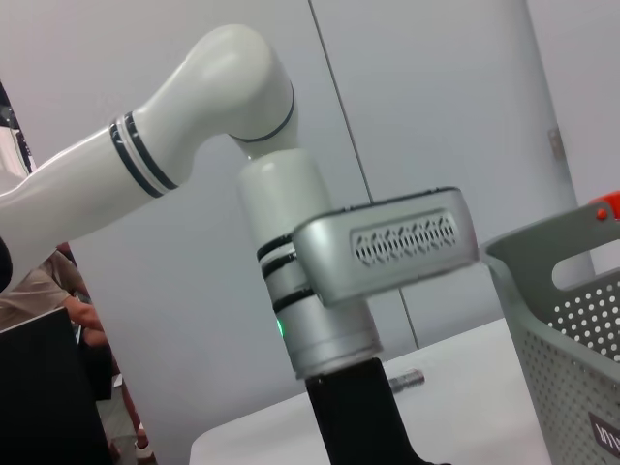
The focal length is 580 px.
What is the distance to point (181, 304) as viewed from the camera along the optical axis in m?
0.793

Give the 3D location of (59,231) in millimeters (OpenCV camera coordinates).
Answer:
(-180, -3, 416)

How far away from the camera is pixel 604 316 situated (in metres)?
0.497

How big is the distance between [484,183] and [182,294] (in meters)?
0.438

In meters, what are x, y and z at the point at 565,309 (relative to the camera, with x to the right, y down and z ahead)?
(0.207, 0.062, 0.492)

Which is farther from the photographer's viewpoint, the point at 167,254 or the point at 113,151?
the point at 167,254

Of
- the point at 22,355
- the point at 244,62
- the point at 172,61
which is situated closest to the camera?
the point at 244,62

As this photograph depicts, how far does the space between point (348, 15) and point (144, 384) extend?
1.820 feet

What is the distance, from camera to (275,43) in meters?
0.743

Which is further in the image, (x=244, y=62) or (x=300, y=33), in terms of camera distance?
(x=300, y=33)

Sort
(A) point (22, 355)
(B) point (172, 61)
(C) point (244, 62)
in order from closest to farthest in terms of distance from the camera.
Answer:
1. (C) point (244, 62)
2. (A) point (22, 355)
3. (B) point (172, 61)

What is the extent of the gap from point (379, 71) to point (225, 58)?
0.414m

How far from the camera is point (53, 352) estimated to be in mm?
644

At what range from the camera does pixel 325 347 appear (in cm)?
35.5

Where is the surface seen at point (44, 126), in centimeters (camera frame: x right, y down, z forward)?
(-34.1, -13.7, 74.5)

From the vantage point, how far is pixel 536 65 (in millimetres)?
778

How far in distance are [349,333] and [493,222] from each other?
51.7cm

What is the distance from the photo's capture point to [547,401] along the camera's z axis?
0.414 meters

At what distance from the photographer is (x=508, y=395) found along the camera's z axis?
2.031 feet

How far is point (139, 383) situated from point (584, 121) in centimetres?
66.9

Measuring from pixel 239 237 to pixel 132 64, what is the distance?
25.5 centimetres

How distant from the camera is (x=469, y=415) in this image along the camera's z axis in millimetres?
608

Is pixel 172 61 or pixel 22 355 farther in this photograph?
pixel 172 61
